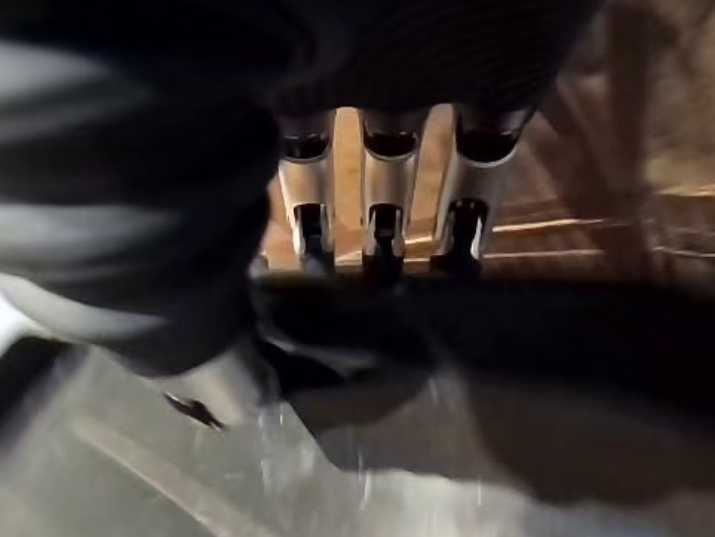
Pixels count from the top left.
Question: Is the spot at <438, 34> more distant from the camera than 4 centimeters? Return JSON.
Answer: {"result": true}

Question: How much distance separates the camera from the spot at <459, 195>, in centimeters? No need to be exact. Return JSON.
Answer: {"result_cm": 12}

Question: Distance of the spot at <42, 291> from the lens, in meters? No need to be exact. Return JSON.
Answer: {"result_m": 0.06}

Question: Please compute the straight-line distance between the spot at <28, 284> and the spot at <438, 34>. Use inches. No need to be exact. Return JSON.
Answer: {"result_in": 3}

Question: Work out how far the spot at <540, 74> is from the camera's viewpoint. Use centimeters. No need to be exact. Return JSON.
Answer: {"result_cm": 8}

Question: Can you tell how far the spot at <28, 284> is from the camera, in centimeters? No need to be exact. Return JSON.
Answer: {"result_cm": 6}

